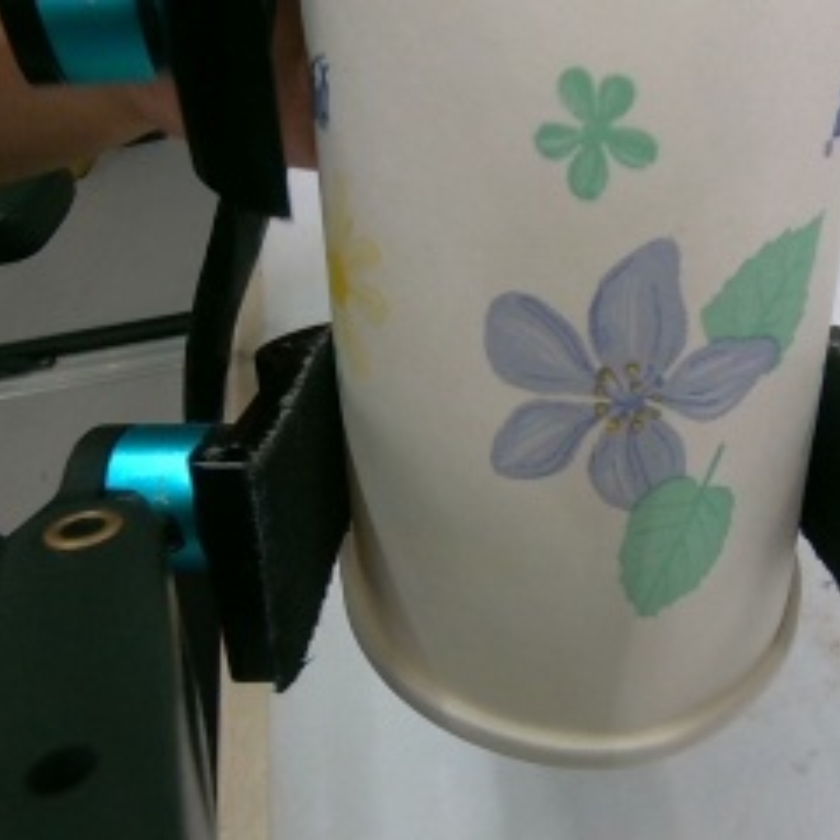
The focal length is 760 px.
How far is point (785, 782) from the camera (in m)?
0.171
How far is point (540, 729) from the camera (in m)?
0.091
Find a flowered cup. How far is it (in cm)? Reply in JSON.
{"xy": [586, 152], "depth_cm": 6.6}
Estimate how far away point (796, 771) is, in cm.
17.2
